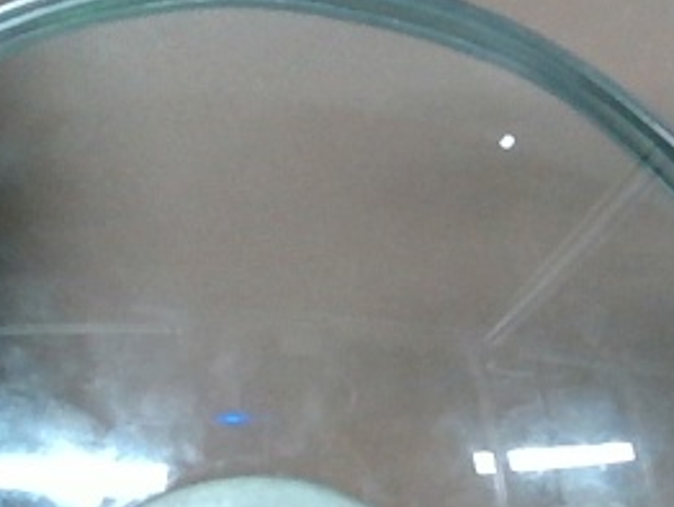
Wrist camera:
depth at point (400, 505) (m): 0.212
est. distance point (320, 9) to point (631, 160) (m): 0.071
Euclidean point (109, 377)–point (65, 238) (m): 0.030
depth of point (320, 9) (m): 0.202
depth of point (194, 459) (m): 0.201
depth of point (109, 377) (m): 0.205
